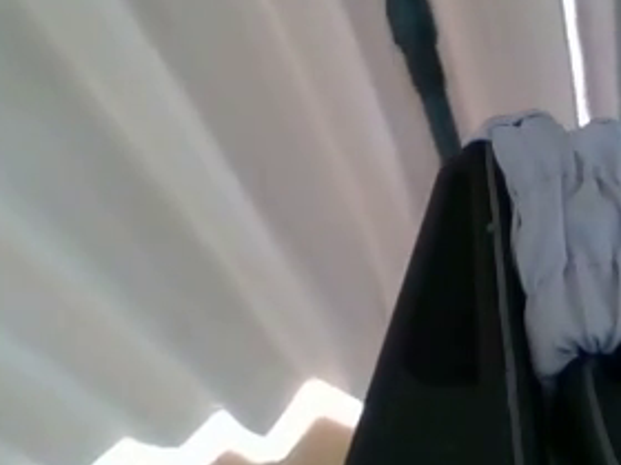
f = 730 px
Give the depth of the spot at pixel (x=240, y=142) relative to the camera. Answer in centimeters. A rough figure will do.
Roughly 81cm from the viewpoint.
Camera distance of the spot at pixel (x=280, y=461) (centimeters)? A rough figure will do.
Maybe 131cm.
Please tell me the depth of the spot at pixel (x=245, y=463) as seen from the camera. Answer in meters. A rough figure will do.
The spot at pixel (x=245, y=463) sits about 1.33m away.
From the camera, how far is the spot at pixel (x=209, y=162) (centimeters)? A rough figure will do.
Roughly 82cm from the viewpoint.
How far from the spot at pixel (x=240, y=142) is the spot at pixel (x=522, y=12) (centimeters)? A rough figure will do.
I'd say 33cm.
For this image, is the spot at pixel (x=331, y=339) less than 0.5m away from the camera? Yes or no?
no
